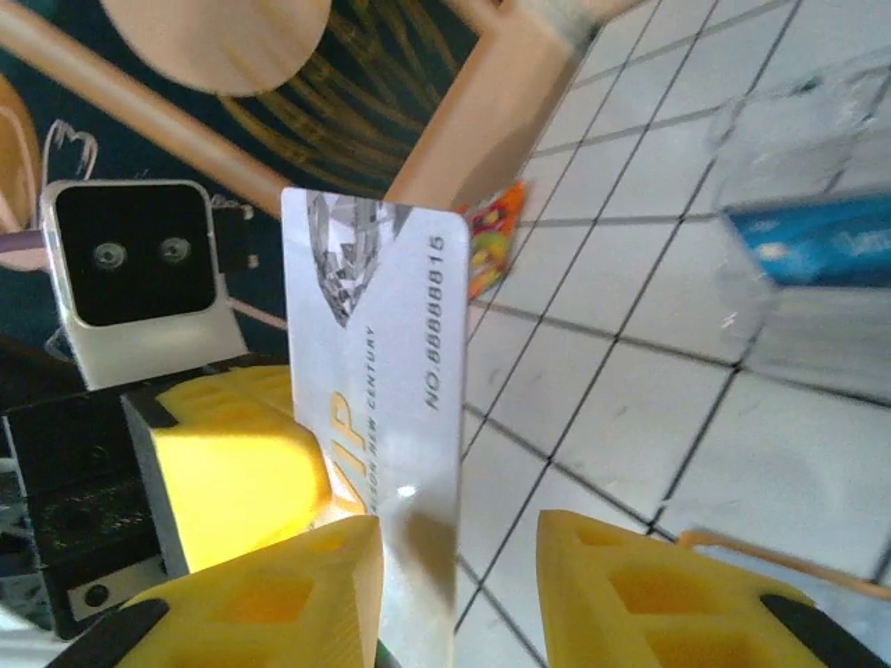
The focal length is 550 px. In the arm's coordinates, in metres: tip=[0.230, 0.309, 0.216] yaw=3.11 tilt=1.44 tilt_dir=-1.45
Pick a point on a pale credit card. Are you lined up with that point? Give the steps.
Pale credit card: at (376, 270)
Spot straight below the gripper: (457, 542)
Gap right in the picture ≈ 0.024 m (as if seen from straight overhead; perspective puts the point's pixel left of the landing spot)
Gap up in the picture ≈ 0.021 m
Picture right, in the arm's axes = (cos(yaw), sin(yaw)) = (cos(3.11), sin(3.11)) = (-1.000, 0.032)
Picture up, in the arm's axes = (-sin(yaw), cos(yaw)) = (-0.032, -1.000)
Move = gap right × picture right + gap up × picture up = 0.024 × (-1.000, 0.032) + 0.021 × (-0.032, -1.000) = (-0.025, -0.020) m
New position = tip + move = (0.230, 0.309) + (-0.025, -0.020) = (0.205, 0.289) m
Length of the move = √((-0.025)² + (-0.020)²) = 0.032 m
Lined up (within 0.02 m)? 0.032 ≥ 0.02, so no
